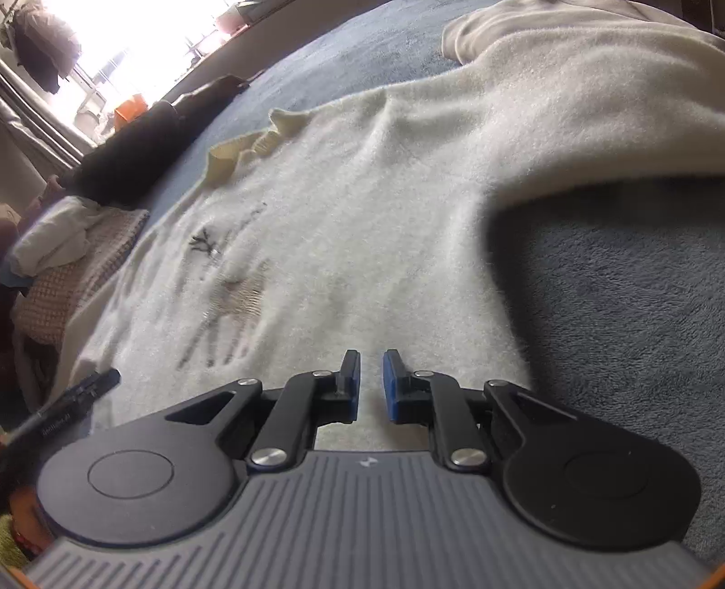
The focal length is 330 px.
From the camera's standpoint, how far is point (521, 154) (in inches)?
6.77

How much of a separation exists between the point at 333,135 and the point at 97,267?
0.521 metres

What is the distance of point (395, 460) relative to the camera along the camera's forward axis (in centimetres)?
5.6

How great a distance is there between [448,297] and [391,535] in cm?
13.3

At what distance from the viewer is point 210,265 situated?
0.305 meters

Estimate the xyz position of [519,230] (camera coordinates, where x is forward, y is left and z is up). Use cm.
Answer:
(17.4, -8.5, 2.6)

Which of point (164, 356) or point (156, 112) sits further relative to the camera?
point (156, 112)

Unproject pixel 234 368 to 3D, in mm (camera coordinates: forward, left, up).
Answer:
(218, 93, -64)

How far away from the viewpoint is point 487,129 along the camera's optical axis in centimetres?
20.5

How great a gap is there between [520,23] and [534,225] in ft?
0.708

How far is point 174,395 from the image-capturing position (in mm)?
237

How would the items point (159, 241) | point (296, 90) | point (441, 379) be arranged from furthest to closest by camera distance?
1. point (296, 90)
2. point (159, 241)
3. point (441, 379)

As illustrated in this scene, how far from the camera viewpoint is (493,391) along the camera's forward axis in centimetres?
8.1

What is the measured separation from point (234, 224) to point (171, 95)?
5.060 feet

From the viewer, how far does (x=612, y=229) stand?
0.146 m

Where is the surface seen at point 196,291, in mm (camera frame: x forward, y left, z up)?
(294, 163, -14)

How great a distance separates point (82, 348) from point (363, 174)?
1.702 feet

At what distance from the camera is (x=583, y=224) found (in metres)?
0.156

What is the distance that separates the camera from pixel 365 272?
204 millimetres

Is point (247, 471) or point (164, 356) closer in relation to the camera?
point (247, 471)

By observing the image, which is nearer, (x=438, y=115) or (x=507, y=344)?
(x=507, y=344)

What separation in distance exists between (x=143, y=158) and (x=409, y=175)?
785 mm

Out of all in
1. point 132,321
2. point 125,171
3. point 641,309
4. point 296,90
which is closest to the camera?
point 641,309
